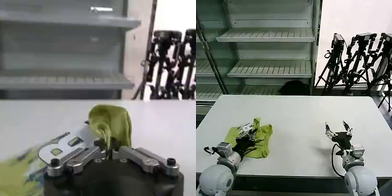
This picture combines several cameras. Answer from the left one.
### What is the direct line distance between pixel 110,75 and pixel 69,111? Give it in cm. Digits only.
76.2

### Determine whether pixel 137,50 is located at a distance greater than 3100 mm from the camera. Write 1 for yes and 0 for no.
0

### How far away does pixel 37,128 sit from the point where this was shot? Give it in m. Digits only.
0.426

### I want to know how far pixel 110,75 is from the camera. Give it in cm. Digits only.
124.6

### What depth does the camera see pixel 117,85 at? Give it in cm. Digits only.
108.6

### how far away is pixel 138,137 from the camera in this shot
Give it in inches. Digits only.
16.1

